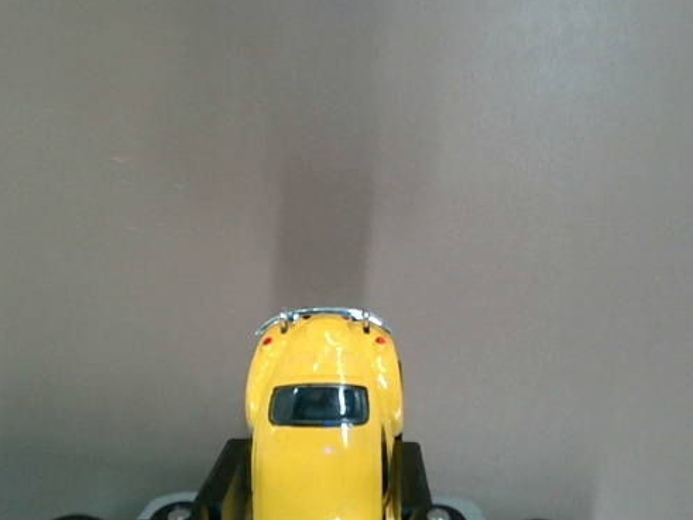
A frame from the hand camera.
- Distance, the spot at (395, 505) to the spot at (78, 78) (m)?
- Going straight from the spot at (395, 505) to the spot at (78, 78) covers 0.277 meters.
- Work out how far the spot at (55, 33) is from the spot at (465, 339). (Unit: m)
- The direct distance between the spot at (55, 33) and the spot at (465, 339) works out to 0.273 meters.
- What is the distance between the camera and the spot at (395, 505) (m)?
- The depth of the spot at (395, 505) is 0.137 meters.
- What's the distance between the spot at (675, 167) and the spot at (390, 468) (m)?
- Straight-line distance, the spot at (675, 167) to the spot at (390, 468): 0.221 meters.
